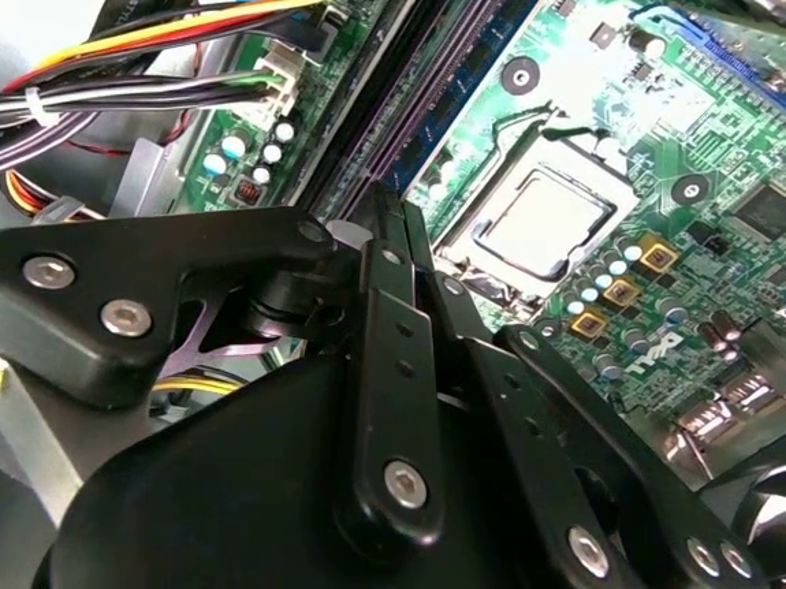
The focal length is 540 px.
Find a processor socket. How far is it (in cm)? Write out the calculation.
Position in the image: (554, 200)
Opposite edges: (491, 276), (592, 154)
Size in pixels = sqrt((592 - 491)**2 + (276 - 154)**2) = 158 px
True size ~ 5.6 cm
Depth = focal length * true size / size in pixels = 540 * 5.6 / 158 = 19.1 cm
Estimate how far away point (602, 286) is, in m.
0.20
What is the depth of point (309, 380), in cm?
8.3
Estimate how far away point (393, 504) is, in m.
0.06
